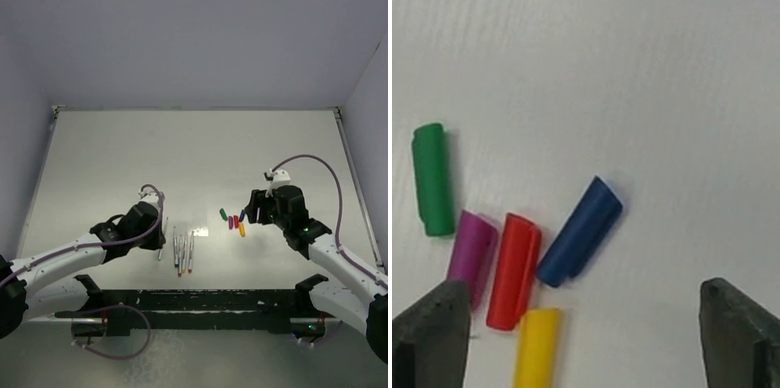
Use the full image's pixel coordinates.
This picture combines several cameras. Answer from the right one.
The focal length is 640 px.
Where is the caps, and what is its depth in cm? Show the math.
Pixel: (514, 270)
Endpoints: (503, 329), (525, 218)
Size in the image = √((525 - 503)² + (329 - 218)²) = 113 px
Actual size ≈ 4.1 cm
Distance from the camera = focal length · actual size / size in the image = 640 · 4.1 / 113 = 23.2 cm
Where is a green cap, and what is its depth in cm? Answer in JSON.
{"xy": [433, 177], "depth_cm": 23.8}
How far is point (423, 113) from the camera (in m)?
0.248
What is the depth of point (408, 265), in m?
0.246
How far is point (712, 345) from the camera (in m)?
0.133
